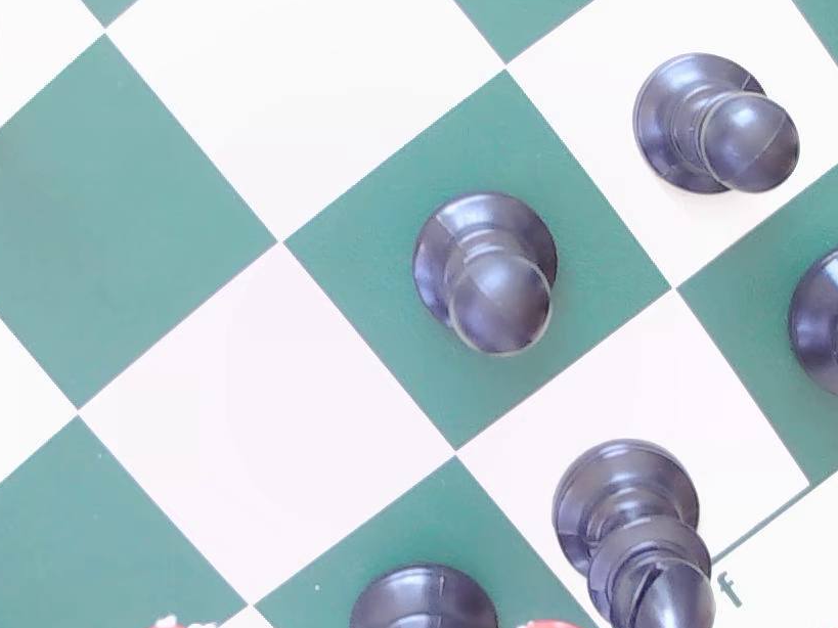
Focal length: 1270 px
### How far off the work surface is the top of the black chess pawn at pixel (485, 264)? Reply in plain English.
The top of the black chess pawn at pixel (485, 264) is 29 mm above the work surface.

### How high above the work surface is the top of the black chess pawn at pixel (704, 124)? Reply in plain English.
Measured up from the work surface, the highest point of the black chess pawn at pixel (704, 124) is at 30 mm.

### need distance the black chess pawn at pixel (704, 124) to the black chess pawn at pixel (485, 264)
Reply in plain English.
The black chess pawn at pixel (704, 124) and the black chess pawn at pixel (485, 264) are 29 mm apart.

